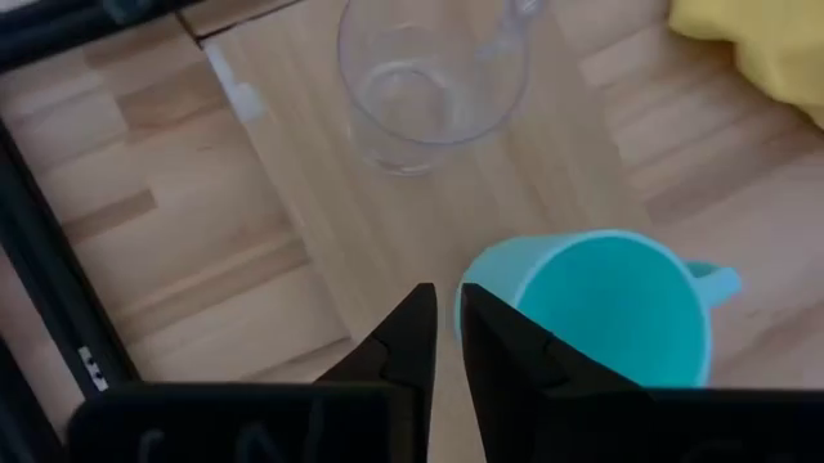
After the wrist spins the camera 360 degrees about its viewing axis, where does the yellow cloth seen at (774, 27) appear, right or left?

Right.

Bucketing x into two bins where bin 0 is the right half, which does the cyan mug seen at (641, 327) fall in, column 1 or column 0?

Column 0.

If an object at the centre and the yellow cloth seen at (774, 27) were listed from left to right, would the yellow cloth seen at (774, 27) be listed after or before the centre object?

After.

